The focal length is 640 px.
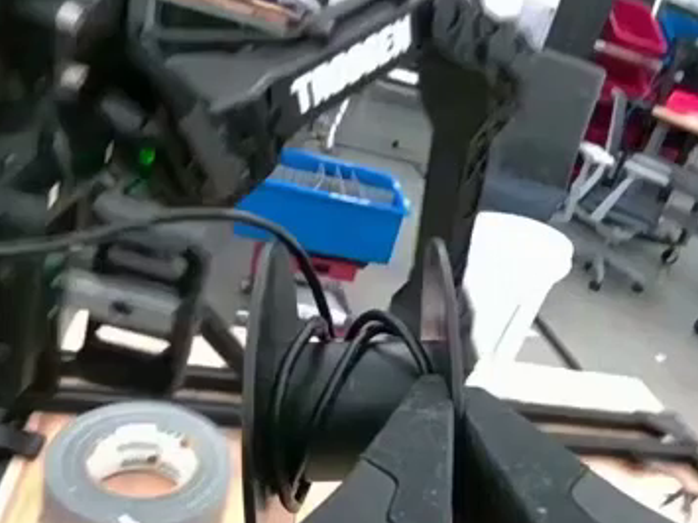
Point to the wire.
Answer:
(325,398)

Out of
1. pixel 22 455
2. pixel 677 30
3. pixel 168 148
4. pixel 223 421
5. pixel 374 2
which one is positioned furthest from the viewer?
pixel 677 30

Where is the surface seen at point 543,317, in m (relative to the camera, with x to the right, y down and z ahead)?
(0.947, 0.273, 3.011)

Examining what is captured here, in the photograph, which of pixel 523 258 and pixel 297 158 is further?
pixel 297 158

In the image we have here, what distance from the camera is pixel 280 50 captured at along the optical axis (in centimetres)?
34.6

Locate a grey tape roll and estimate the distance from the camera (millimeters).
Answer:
[136,464], 519 millimeters

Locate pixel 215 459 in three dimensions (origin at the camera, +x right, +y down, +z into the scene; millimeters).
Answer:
(-104, 155, 496)

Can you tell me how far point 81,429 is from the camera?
0.494 metres

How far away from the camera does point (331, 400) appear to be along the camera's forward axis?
0.399 ft

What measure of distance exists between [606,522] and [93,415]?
0.514m

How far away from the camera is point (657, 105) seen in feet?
12.624

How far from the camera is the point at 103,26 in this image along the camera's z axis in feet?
0.750

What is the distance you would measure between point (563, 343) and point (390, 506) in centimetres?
294.0

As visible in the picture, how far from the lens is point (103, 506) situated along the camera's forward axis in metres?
0.432

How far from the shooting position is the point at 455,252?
54.7 cm

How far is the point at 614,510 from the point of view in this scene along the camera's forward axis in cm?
6.1

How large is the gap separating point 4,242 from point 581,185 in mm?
3333

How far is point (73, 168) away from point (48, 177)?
2.1cm

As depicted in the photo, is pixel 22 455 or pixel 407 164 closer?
pixel 22 455
